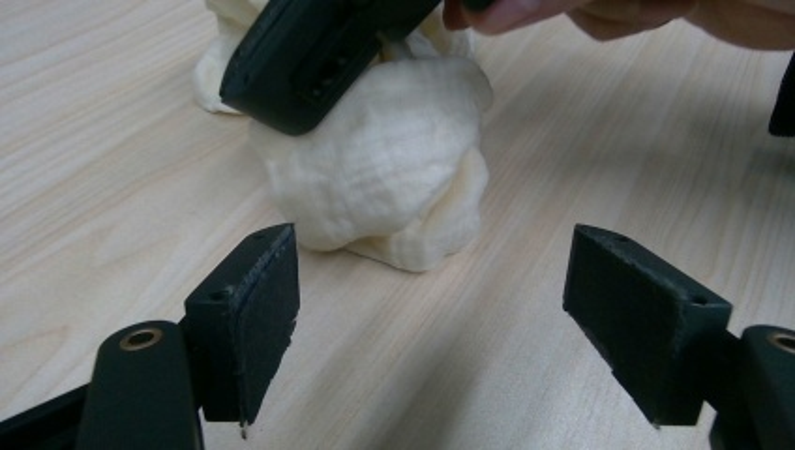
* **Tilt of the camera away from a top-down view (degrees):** 32
